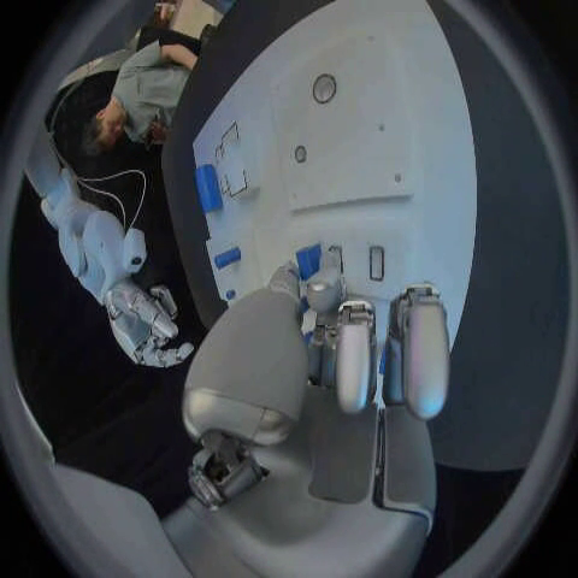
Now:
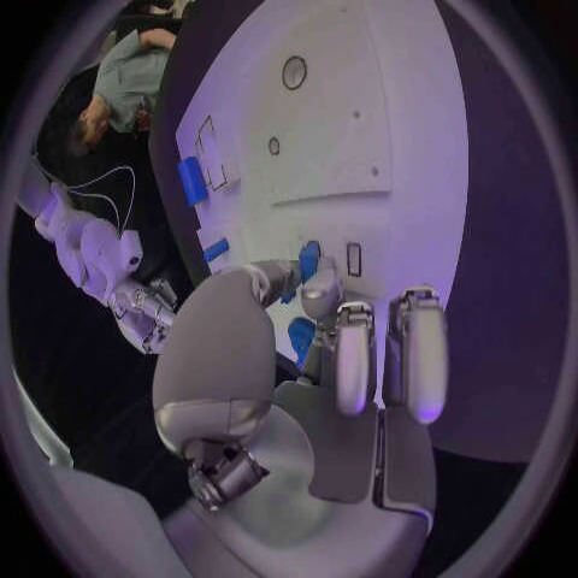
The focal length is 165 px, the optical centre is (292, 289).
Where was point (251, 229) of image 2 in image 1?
[267, 238]
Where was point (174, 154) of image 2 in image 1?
[190, 162]
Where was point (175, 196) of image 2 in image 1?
[185, 207]
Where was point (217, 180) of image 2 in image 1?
[236, 186]
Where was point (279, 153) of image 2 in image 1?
[306, 161]
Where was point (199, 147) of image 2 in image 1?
[219, 154]
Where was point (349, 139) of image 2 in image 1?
[374, 148]
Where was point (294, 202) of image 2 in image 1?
[317, 209]
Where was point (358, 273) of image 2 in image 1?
[380, 278]
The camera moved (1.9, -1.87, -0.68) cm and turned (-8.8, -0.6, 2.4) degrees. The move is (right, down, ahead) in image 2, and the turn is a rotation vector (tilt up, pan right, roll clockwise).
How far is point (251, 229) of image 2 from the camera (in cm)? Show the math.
Same point in image 1: (267, 238)
Lens distortion: too large to triangulate
Estimated depth ≈ 18.8 cm
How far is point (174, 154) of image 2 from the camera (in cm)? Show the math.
Same point in image 1: (190, 162)
Lens distortion: too large to triangulate
Estimated depth ≈ 23.3 cm
